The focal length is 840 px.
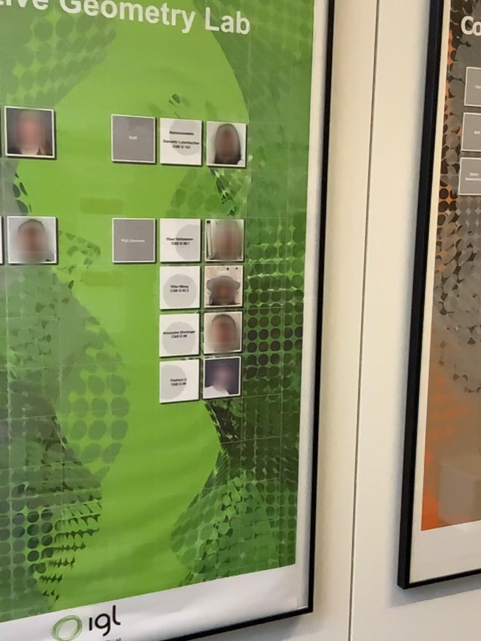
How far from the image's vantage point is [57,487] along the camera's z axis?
144cm

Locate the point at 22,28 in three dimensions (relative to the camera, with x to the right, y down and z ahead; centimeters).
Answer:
(-34, -45, 131)

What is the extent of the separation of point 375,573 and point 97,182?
3.32ft

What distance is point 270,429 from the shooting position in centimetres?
159

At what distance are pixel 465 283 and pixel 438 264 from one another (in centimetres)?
9

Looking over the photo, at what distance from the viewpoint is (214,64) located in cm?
144

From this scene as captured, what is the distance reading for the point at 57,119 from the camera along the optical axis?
1.35 metres

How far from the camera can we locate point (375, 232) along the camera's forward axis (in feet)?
5.43

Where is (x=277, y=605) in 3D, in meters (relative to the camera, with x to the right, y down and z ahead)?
(0.07, 0.57, 1.67)

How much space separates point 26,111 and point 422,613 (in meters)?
1.34

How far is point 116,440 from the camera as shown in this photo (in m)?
1.47

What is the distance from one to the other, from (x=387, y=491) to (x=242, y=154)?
775mm

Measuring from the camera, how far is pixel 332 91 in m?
1.57

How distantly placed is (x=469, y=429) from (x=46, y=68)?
1133 mm

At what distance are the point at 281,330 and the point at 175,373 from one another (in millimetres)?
219

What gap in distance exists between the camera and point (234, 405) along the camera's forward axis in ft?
5.11

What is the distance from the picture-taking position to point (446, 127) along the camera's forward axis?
166cm

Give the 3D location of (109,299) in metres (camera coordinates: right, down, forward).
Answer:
(-0.22, -0.04, 1.43)
